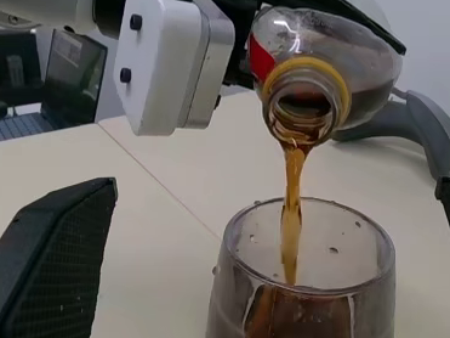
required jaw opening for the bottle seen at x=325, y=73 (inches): 2
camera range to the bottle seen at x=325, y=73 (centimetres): 16
